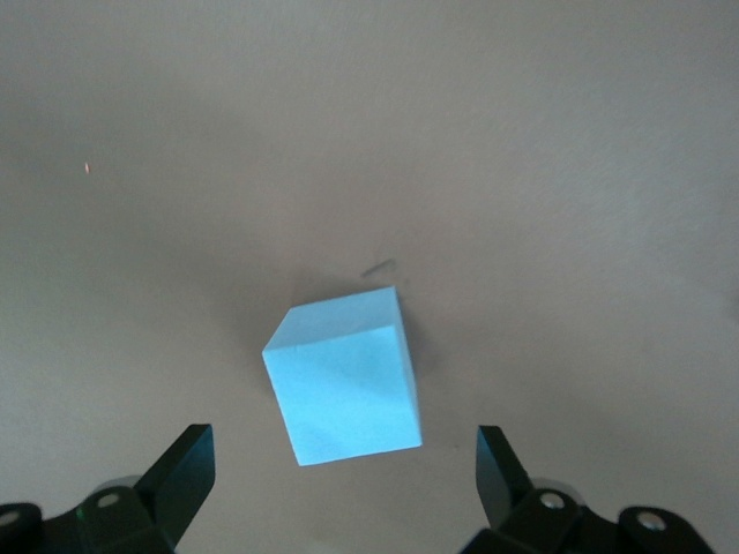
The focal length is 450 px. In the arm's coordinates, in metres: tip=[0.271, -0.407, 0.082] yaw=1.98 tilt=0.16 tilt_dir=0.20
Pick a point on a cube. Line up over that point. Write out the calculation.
Cube: at (337, 358)
Spot straight below the gripper: (351, 408)
Offset right in the picture ~ -0.005 m
Offset up in the picture ~ 0.023 m
Picture right, in the arm's axes = (cos(yaw), sin(yaw)) = (cos(1.98), sin(1.98)) = (-0.398, 0.917)
Picture up, in the arm's axes = (-sin(yaw), cos(yaw)) = (-0.917, -0.398)
Move = offset right * picture right + offset up * picture up = -0.005 * (-0.398, 0.917) + 0.023 * (-0.917, -0.398) = (-0.019, -0.014) m
Goal = tip + move = (0.271, -0.407) + (-0.019, -0.014) = (0.252, -0.421) m
Distance to move = sqrt((-0.019)**2 + (-0.014)**2) = 0.024 m
Already lined up (within 0.02 m)? 0.024 >= 0.02, so no
